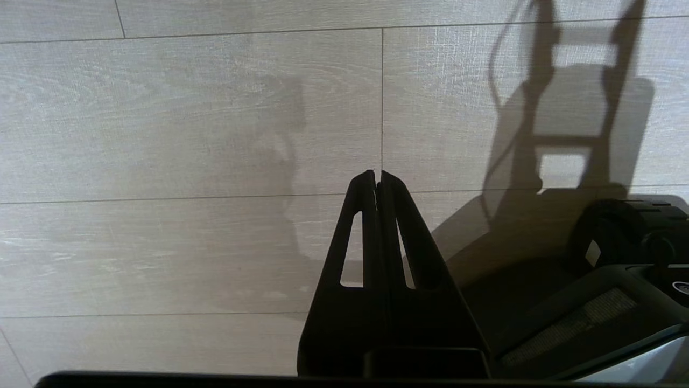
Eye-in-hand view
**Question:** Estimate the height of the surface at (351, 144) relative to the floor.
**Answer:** It's 0.0 centimeters up.

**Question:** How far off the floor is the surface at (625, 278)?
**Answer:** It's 18.4 centimeters up.

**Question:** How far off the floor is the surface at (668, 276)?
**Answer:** It's 18.0 centimeters up.

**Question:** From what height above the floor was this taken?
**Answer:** The camera is at 42.4 centimeters.

